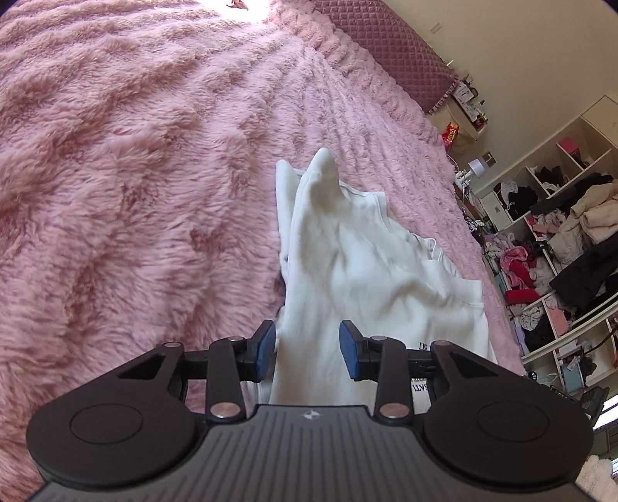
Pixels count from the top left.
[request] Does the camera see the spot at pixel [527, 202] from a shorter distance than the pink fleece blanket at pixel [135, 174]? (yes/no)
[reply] no
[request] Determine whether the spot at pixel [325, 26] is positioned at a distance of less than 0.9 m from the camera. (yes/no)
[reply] no
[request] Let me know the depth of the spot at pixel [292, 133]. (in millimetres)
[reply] 365 mm, roughly.
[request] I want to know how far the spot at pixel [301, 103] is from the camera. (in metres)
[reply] About 0.483 m from the camera.
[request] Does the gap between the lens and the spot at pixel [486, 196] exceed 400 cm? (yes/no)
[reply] no
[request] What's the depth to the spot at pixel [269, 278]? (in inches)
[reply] The camera is 8.1 in from the spot at pixel [269, 278].
